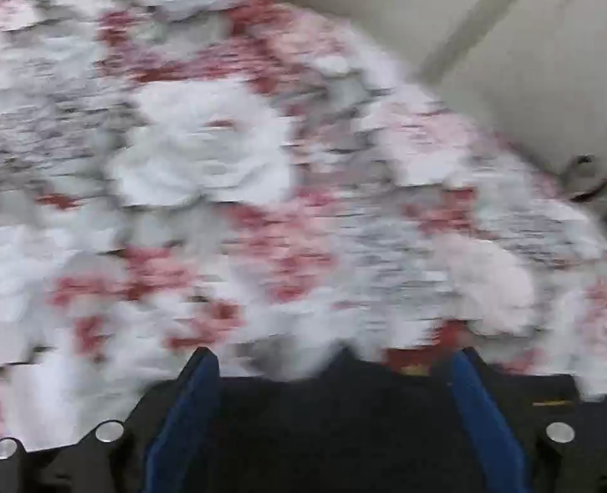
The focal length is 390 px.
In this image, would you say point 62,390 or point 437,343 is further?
point 437,343

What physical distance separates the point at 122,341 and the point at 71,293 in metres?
0.031

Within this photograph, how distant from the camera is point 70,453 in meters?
0.065

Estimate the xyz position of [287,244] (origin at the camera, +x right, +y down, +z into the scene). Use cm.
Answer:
(-0.8, -0.1, 19.9)

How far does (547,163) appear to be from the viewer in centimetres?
65.8

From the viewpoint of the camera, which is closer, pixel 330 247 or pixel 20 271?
pixel 20 271

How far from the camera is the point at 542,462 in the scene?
59mm

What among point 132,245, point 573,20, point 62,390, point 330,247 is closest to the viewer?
point 62,390

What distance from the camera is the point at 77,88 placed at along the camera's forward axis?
0.588ft

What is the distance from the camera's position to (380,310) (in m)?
0.197

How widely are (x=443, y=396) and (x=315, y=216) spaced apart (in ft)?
0.367

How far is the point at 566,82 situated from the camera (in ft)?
1.667

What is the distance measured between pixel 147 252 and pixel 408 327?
136mm

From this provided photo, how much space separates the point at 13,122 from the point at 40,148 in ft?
0.082

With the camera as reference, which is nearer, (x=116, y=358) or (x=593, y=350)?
(x=116, y=358)

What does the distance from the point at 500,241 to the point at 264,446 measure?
19.2cm

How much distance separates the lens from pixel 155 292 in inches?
6.63

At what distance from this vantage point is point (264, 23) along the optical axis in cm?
22.7

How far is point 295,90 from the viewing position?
0.735ft

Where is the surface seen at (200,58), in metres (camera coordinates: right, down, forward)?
(-0.062, -0.111, 0.208)

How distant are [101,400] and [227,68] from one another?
0.612 ft

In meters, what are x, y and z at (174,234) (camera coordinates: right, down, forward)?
(-0.062, -0.006, 0.184)

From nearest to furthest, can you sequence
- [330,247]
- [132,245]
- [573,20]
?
[132,245]
[330,247]
[573,20]
